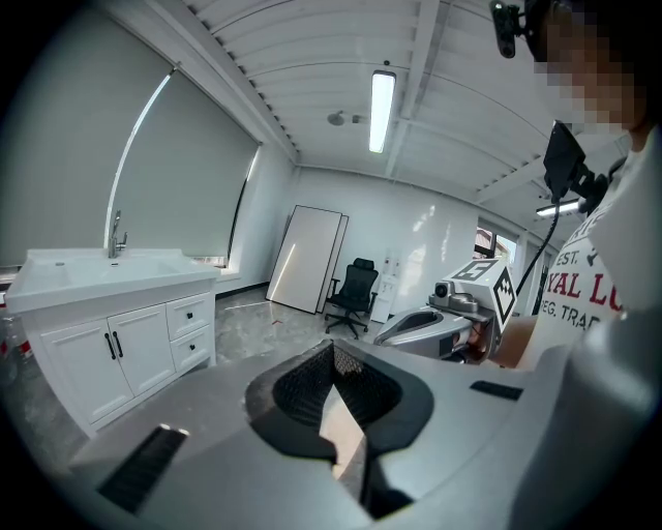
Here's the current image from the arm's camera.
**Question:** What's the z-distance of the spot at pixel (x=284, y=167) from the camera?
(1) 4 ft
(2) 6 ft
(3) 10 ft
(4) 15 ft
**Answer:** 3

**Question:** The spot at pixel (x=218, y=300) or the spot at pixel (x=295, y=308): which one is nearer the camera?
(1) the spot at pixel (x=218, y=300)
(2) the spot at pixel (x=295, y=308)
**Answer:** 1

**Question:** Please compute the straight-line distance between the spot at pixel (x=316, y=124) and the spot at pixel (x=429, y=255).
(1) 21 ft
(2) 10 ft
(3) 5 ft
(4) 3 ft
**Answer:** 2

**Question:** Give an estimate of the distance between the spot at pixel (x=284, y=167) and the spot at pixel (x=218, y=300).
(1) 3 ft
(2) 9 ft
(3) 5 ft
(4) 17 ft
**Answer:** 2

